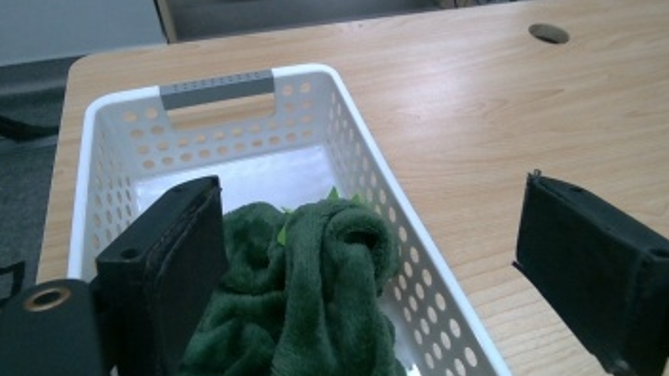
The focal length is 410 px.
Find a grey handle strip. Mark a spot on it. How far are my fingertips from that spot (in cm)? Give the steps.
Where the fingertips would meet: pixel (364, 204), depth ≈ 11.4 cm
Grey handle strip: pixel (215, 92), depth ≈ 29.3 cm
Ahead = object depth - fingertip depth = 29.3 - 11.4 = 17.9 cm
Right of the fingertips ≈ -9.0 cm
Down from the fingertips ≈ -6.8 cm
Distance = √(ahead² + right² + down²) = √(17.9² + (-9.0)² + (-6.8)²) = 21.2 cm
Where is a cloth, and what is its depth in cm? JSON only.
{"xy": [306, 312], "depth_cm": 16.7}
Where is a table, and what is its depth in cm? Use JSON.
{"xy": [517, 109], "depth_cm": 40.6}
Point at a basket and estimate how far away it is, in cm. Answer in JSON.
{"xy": [373, 177], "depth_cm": 25.6}
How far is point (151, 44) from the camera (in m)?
1.409
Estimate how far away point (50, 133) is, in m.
1.187
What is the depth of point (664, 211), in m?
0.327
